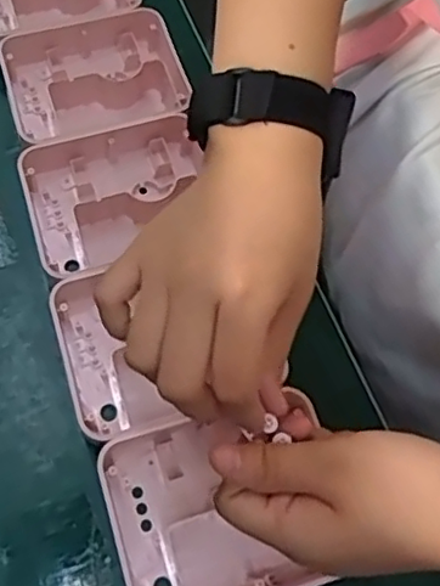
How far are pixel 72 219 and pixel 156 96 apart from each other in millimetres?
122

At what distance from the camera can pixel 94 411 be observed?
0.447 m

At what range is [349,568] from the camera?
295 millimetres

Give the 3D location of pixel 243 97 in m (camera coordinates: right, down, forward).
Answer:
(0.010, -0.086, 0.299)

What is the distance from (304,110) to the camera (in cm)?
30.7

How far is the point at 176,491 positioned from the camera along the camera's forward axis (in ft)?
1.434

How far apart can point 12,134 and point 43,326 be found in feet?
0.508

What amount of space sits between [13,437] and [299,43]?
0.292 metres

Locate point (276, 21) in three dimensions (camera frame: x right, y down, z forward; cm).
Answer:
(2.5, -12.0, 29.7)

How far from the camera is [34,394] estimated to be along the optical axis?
44.7 centimetres

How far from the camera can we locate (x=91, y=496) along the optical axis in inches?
17.12

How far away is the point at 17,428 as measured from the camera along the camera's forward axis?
44.0 cm

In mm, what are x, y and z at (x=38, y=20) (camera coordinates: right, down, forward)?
(-149, -225, 535)

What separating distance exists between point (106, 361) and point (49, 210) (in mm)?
114

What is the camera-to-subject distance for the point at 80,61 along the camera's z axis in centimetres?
52.0

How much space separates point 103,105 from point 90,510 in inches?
11.04

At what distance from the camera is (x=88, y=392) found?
0.450m
